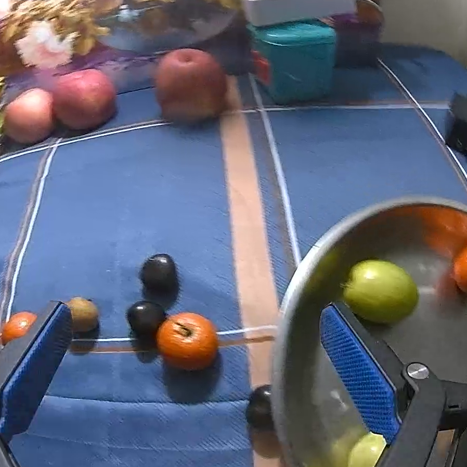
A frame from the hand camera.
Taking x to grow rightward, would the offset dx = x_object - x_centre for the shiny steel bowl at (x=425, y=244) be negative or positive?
Positive
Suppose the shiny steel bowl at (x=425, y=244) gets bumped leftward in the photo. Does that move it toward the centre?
Yes
